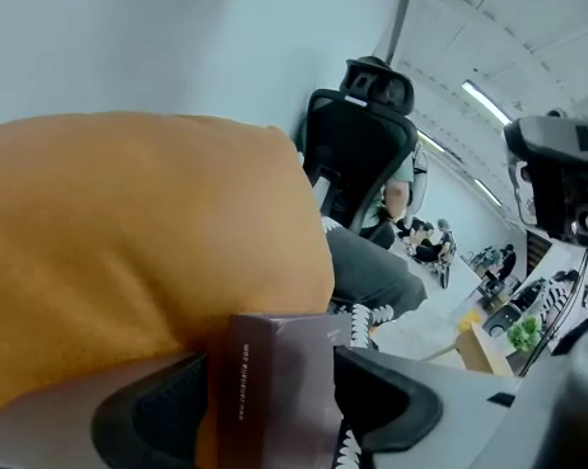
Q: How much distance separates the camera from the spot at pixel 379,239 (cm)? Roughly is fine.
A: 116 centimeters.
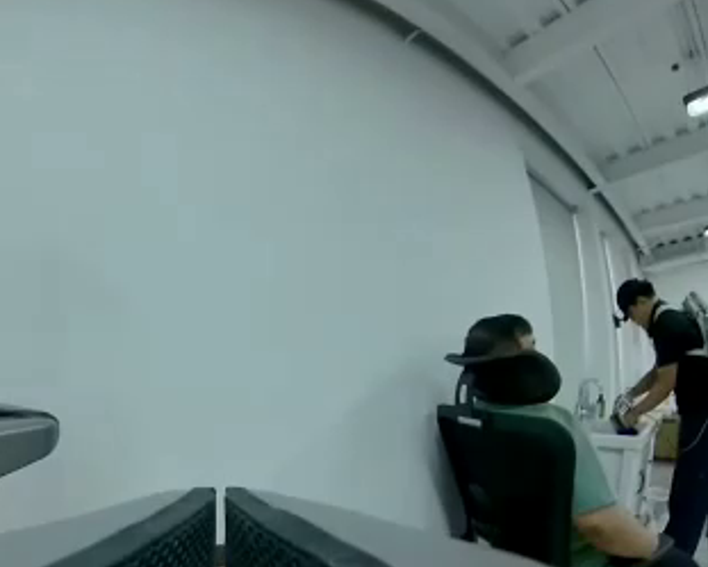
Q: How much distance separates the camera from the spot at pixel 424,190 (cm)? Roughly is fine.
A: 143 centimeters.
